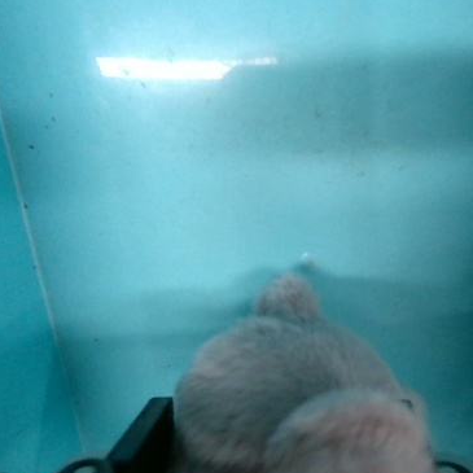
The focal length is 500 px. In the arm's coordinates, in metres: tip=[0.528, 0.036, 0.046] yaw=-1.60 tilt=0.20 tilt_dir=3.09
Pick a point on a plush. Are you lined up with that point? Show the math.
Plush: at (302, 445)
Going straight down, the gripper lands at: (279, 439)
Offset right in the picture ≈ 0.008 m
Offset up in the picture ≈ 0.023 m
Picture right, in the arm's axes = (cos(yaw), sin(yaw)) = (cos(-1.60), sin(-1.60)) = (-0.029, -1.000)
Picture up, in the arm's axes = (-sin(yaw), cos(yaw)) = (1.000, -0.029)
Move = offset right × picture right + offset up × picture up = 0.008 × (-0.029, -1.000) + 0.023 × (1.000, -0.029) = (0.023, -0.009) m
Goal = tip + move = (0.528, 0.036) + (0.023, -0.009) = (0.551, 0.027) m
Distance to move = √(0.023² + (-0.009)²) = 0.025 m
Lined up (within 0.02 m)? 0.025 ≥ 0.02, so no
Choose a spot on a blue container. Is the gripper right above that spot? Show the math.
Blue container: at (464, 127)
Going straight down, the gripper lands at: (279, 439)
Offset right in the picture ≈ 0.068 m
Offset up in the picture ≈ 0.095 m
Picture right, in the arm's axes = (cos(yaw), sin(yaw)) = (cos(-1.60), sin(-1.60)) = (-0.029, -1.000)
Picture up, in the arm's axes = (-sin(yaw), cos(yaw)) = (1.000, -0.029)
Move = offset right × picture right + offset up × picture up = 0.068 × (-0.029, -1.000) + 0.095 × (1.000, -0.029) = (0.093, -0.071) m
Goal = tip + move = (0.528, 0.036) + (0.093, -0.071) = (0.621, -0.035) m
Distance to move = √(0.093² + (-0.071)²) = 0.117 m
Lined up (within 0.02 m)? 0.117 ≥ 0.02, so no
